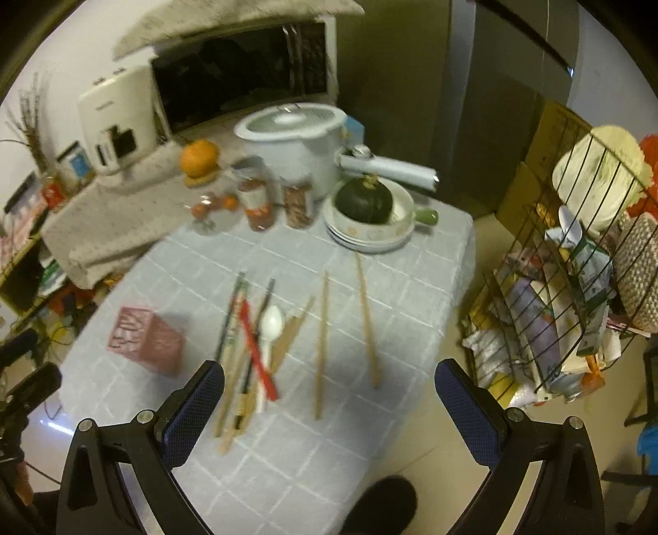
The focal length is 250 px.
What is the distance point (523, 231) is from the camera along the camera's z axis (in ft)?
2.569

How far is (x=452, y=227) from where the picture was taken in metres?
0.486

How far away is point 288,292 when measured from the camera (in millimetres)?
409

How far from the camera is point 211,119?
1.580 feet

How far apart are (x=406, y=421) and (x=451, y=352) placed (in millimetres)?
375

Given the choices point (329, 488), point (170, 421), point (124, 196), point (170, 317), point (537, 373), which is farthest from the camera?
point (124, 196)

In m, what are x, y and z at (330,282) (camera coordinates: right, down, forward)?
(-0.001, -0.011, 0.418)

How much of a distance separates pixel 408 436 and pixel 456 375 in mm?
517

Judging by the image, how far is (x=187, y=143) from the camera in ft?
1.713

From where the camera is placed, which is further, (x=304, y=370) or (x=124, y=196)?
(x=124, y=196)

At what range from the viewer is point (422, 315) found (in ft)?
1.243

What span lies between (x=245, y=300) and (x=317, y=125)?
1.147ft

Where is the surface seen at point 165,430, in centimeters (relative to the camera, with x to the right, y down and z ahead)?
(-5.2, 4.5, 5.8)

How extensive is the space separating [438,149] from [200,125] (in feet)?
2.018

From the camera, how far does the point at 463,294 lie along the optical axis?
64.2 centimetres

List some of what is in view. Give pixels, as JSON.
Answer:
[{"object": "wire rack", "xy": [576, 268]}]

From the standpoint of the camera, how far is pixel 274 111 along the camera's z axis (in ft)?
1.555

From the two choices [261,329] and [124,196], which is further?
[124,196]
